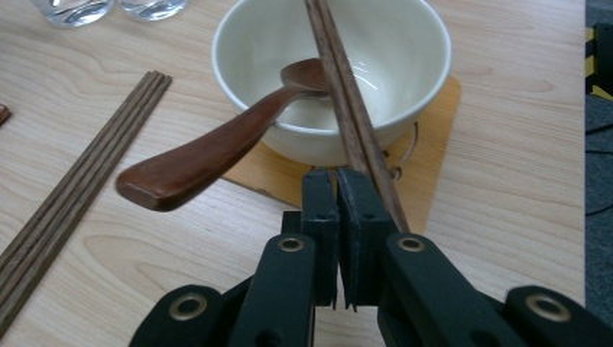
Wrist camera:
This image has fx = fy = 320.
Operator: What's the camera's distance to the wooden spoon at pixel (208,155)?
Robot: 9 centimetres
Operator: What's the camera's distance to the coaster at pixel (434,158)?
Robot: 20 centimetres
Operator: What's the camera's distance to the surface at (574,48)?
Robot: 24 centimetres
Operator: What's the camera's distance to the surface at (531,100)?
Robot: 22 centimetres
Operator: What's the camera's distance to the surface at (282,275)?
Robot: 6 centimetres
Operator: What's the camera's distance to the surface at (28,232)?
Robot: 19 centimetres
